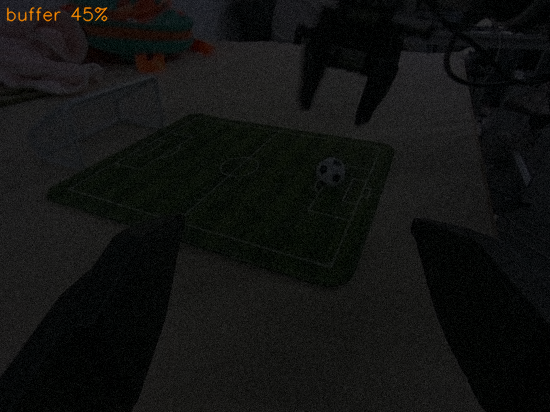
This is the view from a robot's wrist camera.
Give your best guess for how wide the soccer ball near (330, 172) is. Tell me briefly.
Close to 2.3 cm.
